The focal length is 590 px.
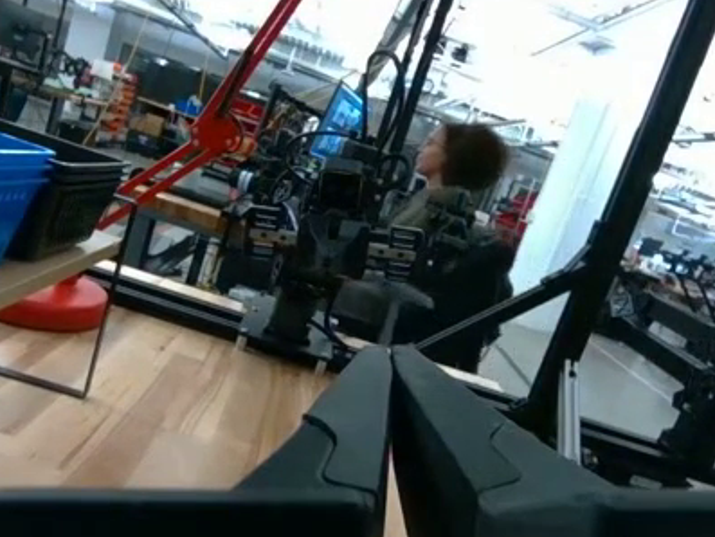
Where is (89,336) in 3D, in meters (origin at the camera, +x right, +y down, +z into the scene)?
(-0.301, 0.076, 0.643)

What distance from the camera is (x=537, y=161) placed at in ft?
16.592

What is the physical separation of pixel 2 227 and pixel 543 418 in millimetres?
697

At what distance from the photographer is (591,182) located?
4.437 meters

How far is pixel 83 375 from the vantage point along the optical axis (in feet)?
1.823

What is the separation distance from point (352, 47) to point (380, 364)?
5039mm

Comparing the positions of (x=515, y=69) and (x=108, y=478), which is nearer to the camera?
(x=108, y=478)

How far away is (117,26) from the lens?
473.5cm

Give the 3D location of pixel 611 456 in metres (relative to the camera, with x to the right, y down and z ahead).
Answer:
(0.360, 0.267, 0.829)

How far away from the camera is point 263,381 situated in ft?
2.255

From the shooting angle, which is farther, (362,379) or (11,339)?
(11,339)

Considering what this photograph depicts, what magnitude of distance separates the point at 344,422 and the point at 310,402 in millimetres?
620

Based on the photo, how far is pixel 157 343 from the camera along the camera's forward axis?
0.690 metres

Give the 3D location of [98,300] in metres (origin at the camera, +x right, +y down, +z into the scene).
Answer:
(-0.311, 0.038, 0.691)

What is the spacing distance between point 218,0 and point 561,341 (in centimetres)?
465.4

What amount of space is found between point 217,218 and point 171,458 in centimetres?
142.7

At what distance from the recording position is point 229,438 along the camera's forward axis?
0.533 meters

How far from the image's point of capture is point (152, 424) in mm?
513

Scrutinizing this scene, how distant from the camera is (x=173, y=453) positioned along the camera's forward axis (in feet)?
1.576

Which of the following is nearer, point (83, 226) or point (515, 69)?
point (83, 226)

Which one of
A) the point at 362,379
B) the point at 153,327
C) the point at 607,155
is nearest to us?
the point at 362,379

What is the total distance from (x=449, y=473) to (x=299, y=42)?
5.081m

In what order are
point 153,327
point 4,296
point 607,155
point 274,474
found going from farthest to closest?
point 607,155
point 153,327
point 4,296
point 274,474
